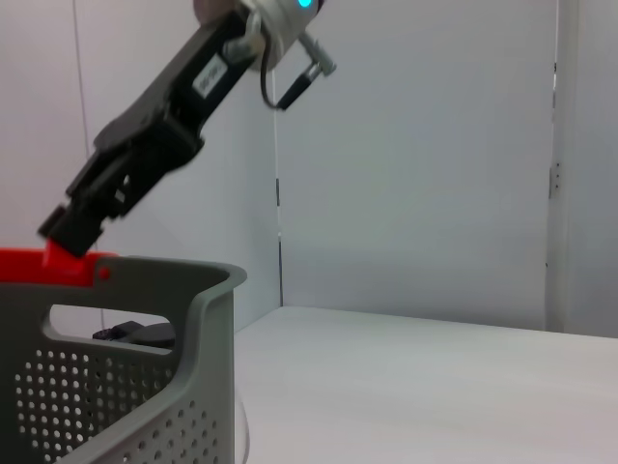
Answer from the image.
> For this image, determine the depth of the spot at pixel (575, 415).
Approx. 54.6 centimeters.
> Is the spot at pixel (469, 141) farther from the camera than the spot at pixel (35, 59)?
Yes.
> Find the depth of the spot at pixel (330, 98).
Approx. 87.1 centimeters.
